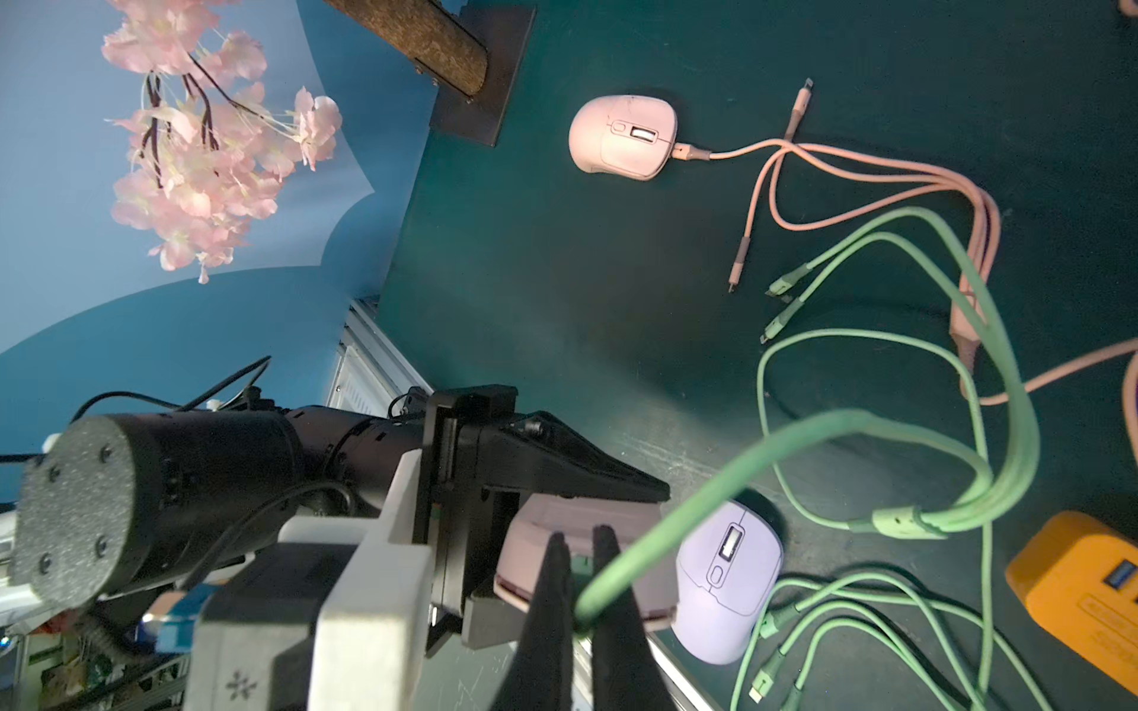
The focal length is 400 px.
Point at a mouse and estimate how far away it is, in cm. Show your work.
Location: (729, 559)
Edge pixels: (687, 651), (753, 512)
Span in pixels = sqrt((753 - 687)^2 + (651 - 512)^2) = 154 px
True span: about 9.7 cm
Depth = focal length * true span / span in pixels = 400 * 9.7 / 154 = 25.2 cm
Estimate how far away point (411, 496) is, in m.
0.154
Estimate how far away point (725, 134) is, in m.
0.309
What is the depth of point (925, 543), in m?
0.226
